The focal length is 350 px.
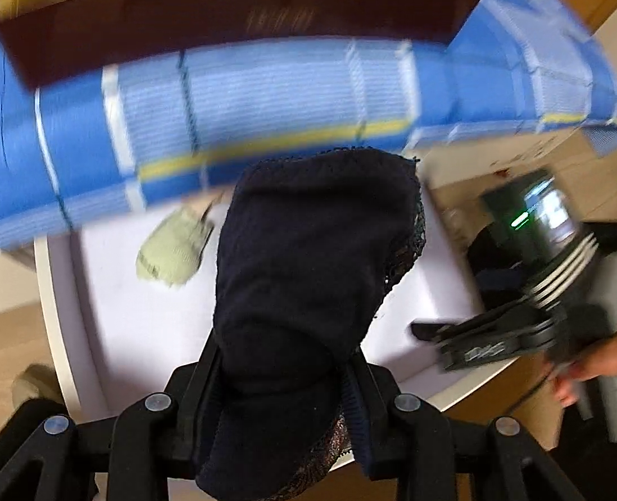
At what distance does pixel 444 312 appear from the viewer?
0.405m

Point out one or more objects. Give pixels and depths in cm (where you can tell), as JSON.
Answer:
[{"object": "dark navy lace-trimmed garment", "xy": [312, 280]}, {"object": "blue checked cloth", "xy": [233, 100], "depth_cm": 15.8}, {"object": "dark tray", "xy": [233, 5], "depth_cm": 12.3}, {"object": "white drawer", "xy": [64, 319], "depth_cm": 26.8}]

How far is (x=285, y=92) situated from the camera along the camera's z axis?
16.7 cm

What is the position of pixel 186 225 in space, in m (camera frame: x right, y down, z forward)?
(-0.131, -0.027, 0.355)

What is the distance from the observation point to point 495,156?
519 millimetres

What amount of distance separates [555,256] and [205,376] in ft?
0.648

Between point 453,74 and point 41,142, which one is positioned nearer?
point 41,142

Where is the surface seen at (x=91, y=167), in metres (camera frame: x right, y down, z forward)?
(-0.104, -0.040, 0.139)

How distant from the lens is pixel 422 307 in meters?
0.420

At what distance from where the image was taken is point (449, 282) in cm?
38.6

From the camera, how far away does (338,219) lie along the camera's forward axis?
0.097 m

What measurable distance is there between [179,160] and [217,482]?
144 mm

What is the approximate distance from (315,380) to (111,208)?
0.139 m

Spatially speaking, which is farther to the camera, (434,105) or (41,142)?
(434,105)

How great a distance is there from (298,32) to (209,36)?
48 millimetres

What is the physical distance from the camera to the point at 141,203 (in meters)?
0.169

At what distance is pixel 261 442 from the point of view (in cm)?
9.0

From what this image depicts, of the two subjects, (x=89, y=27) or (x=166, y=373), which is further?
(x=166, y=373)
